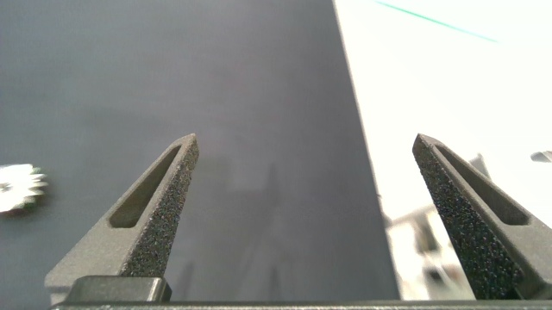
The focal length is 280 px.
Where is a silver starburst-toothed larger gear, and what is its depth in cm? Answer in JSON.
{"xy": [21, 176], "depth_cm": 28.3}
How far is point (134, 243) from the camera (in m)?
0.072
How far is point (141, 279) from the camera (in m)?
0.063
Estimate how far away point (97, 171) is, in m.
0.336
